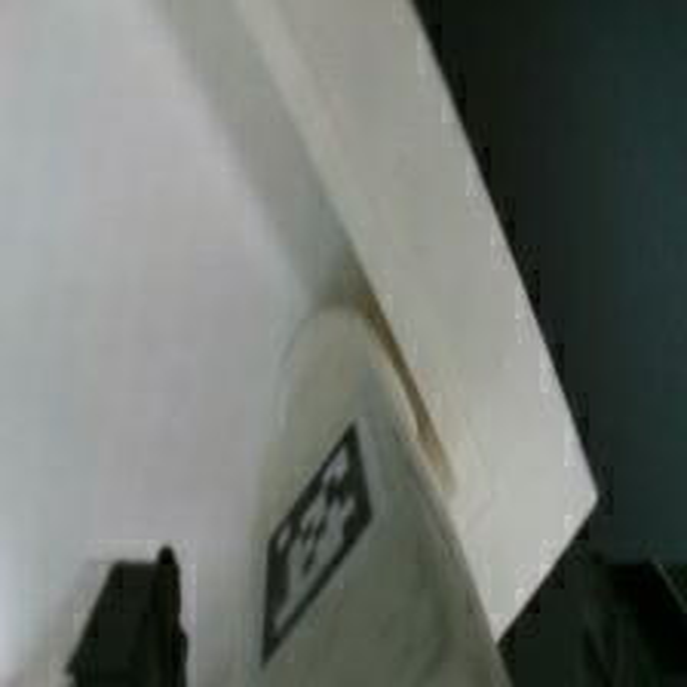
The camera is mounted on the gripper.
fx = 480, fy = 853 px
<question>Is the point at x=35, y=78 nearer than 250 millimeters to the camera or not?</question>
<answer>Yes.</answer>
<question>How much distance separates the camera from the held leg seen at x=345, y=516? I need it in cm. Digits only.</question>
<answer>7.4</answer>
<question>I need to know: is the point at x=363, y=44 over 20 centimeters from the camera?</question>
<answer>No.</answer>
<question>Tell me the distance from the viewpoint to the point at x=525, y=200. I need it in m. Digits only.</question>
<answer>0.135</answer>
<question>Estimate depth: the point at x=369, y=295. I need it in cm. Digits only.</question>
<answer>13.0</answer>
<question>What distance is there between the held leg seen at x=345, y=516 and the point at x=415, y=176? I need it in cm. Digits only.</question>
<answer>4.7</answer>
